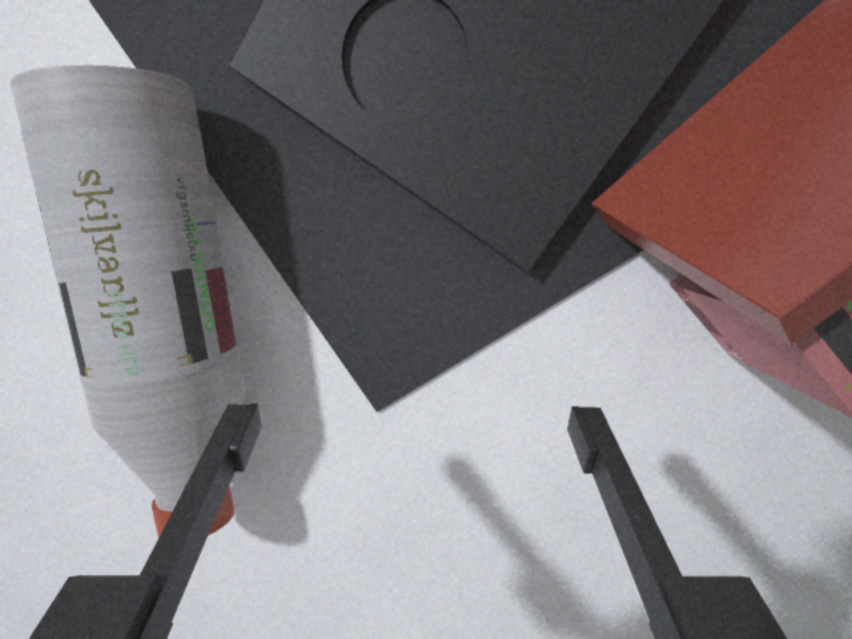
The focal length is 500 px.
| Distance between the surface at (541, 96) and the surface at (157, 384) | 17.2 cm |
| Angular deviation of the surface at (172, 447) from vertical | 56° |
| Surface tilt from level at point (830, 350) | 0° |
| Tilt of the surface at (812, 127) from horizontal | 63° |
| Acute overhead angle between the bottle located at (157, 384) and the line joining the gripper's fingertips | 84° |
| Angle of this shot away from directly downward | 12° |
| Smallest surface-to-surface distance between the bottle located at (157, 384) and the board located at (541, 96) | 1.6 cm |
